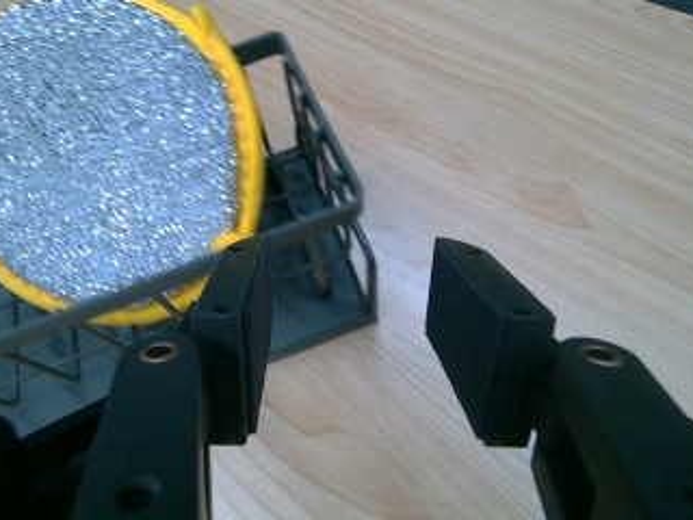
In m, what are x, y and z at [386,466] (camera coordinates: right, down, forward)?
(0.017, 0.089, 0.205)

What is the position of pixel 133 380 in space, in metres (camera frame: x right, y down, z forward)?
(-0.030, 0.017, 0.063)

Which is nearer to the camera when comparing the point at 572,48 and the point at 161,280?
the point at 161,280

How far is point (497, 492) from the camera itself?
0.20 metres

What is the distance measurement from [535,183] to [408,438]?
153 millimetres

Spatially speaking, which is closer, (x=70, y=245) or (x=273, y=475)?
(x=70, y=245)

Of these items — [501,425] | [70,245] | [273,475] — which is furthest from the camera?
[273,475]

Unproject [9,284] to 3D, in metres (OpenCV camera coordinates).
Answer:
(-0.119, 0.009, 0.157)

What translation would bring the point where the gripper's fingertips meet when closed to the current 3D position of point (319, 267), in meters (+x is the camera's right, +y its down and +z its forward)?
(-0.013, -0.003, 0.088)

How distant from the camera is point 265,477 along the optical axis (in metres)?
0.21

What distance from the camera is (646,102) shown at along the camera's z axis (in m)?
0.28

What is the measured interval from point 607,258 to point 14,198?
0.26 metres

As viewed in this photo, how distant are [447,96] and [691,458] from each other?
27.5 cm

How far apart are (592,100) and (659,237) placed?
0.311ft

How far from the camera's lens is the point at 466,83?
0.993 feet

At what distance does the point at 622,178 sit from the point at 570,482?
239mm

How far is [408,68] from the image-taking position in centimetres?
31.3

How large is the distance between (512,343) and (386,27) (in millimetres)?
311

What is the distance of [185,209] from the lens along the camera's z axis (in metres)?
0.16

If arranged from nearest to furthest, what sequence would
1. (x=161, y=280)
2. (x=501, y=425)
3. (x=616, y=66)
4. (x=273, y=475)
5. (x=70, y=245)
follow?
(x=501, y=425) → (x=161, y=280) → (x=70, y=245) → (x=273, y=475) → (x=616, y=66)

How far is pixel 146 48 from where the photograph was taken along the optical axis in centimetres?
15.7

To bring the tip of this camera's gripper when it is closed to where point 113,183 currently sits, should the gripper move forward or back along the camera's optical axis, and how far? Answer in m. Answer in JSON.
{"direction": "forward", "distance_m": 0.048}

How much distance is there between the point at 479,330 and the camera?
83 mm

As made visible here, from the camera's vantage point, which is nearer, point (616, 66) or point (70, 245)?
point (70, 245)

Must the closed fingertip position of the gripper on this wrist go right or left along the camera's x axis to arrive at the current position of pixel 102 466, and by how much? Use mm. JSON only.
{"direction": "left", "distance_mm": 27}

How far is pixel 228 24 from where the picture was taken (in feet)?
1.14

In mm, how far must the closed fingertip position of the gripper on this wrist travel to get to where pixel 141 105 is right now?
105
